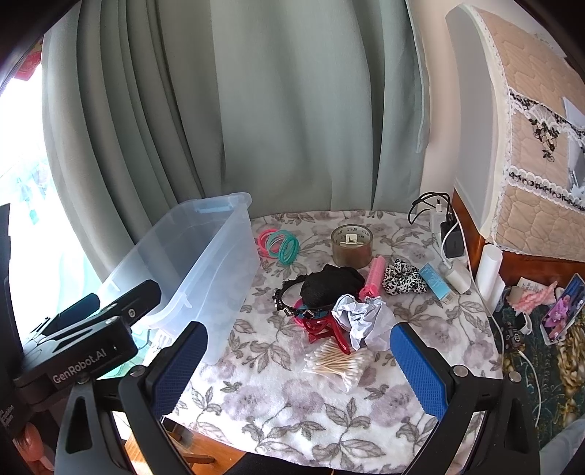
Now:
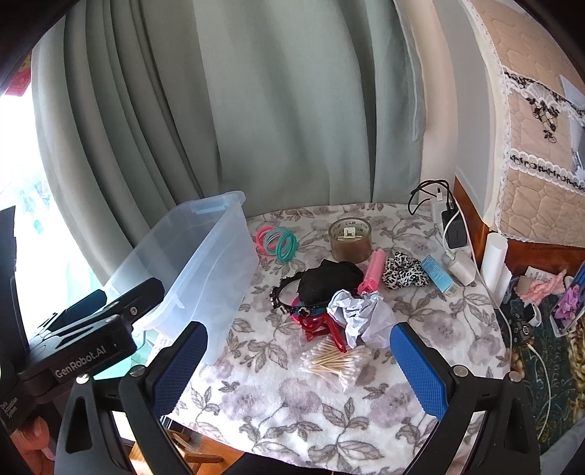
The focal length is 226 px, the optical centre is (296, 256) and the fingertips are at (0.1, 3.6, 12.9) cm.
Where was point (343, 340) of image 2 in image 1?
[347, 342]
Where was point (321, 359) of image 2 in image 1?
[325, 360]
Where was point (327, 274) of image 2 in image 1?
[330, 278]
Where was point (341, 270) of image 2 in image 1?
[343, 275]
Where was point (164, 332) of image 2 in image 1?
[169, 332]
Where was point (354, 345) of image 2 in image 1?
[357, 347]
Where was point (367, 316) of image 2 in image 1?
[371, 320]
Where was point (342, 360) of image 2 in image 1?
[345, 362]
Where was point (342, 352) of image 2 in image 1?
[345, 354]
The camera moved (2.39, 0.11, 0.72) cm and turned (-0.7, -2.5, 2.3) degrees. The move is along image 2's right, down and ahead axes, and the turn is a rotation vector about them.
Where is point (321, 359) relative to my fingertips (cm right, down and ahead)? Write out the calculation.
In image 1: (325, 360)
Lens distortion: small
Without the rotation = (325, 360) rotated by (0.7, 2.5, -2.3) degrees = (339, 356)
Shift in x = 339 - 321 = 18 px
Pixels from centre = 339 - 296 = 43 px
Depth = (focal length · move right - pixels from centre · move ahead) / shift = (226 · 2.39 - 43 · 0.72) / 18 = (540.14 - 30.96) / 18 = 509.18 / 18 = 28.3 cm
Right of the camera ≈ 3.5 cm
Down from the camera ≈ 13.9 cm
Offset = (right, down, depth) - fingertips = (3.5, 13.9, 28.3) - (0.1, 3.6, 12.9) = (3.4, 10.3, 15.4) cm
Between the fingers? no
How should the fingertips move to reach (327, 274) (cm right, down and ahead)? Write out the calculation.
In image 1: (330, 278)
Lens distortion: small
Without the rotation = (330, 278) rotated by (0.7, 2.5, -2.3) degrees = (341, 274)
Shift in x = 341 - 327 = 14 px
Pixels from centre = 341 - 296 = 45 px
Depth = (focal length · move right - pixels from centre · move ahead) / shift = (226 · 2.39 - 45 · 0.72) / 14 = (540.14 - 32.4) / 14 = 507.74 / 14 = 36.3 cm
Right of the camera = (x - centre x) · depth / focal length = (327 - 296) · 36.3 / 226 = 5.0 cm
Down from the camera = (y - centre y) · depth / focal length = (274 - 256) · 36.3 / 226 = 2.9 cm
Offset = (right, down, depth) - fingertips = (5.0, 2.9, 36.3) - (0.1, 3.6, 12.9) = (4.9, -0.7, 23.4) cm
Between the fingers? no
